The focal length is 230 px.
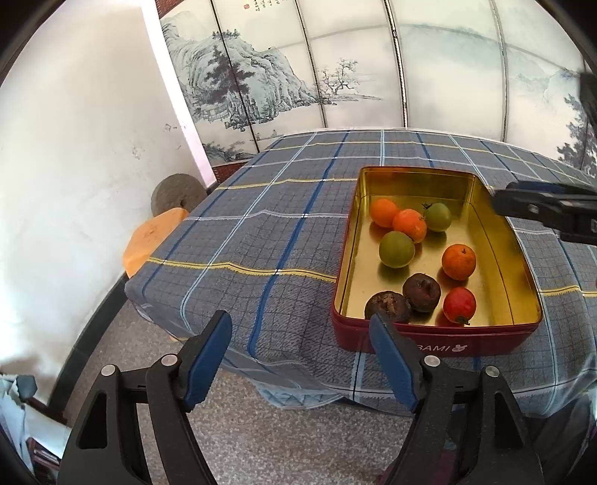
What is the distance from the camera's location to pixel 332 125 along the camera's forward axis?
1121 millimetres

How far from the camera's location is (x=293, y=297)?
0.715 ft

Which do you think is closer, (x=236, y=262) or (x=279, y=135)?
(x=236, y=262)

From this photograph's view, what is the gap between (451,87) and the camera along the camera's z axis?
0.607m

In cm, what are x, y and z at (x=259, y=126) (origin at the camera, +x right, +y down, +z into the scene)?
(-25.2, -80.1, 129.6)

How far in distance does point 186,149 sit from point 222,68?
71.9 cm

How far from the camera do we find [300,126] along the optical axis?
1.217 meters

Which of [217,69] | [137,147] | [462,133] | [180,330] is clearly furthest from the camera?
[137,147]

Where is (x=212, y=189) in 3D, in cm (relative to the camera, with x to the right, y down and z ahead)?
(-74.2, -53.4, 180.4)

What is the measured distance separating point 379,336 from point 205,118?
5.752ft

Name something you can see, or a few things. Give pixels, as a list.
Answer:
- gold-lined red rectangular tin [496, 338]

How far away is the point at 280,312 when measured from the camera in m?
0.209

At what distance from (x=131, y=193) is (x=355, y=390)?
5.318 ft

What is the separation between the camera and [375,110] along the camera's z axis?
2.931 ft

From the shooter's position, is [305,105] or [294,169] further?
[305,105]

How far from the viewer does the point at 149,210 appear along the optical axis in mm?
1335

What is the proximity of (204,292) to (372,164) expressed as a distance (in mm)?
373

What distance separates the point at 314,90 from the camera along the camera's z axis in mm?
1025
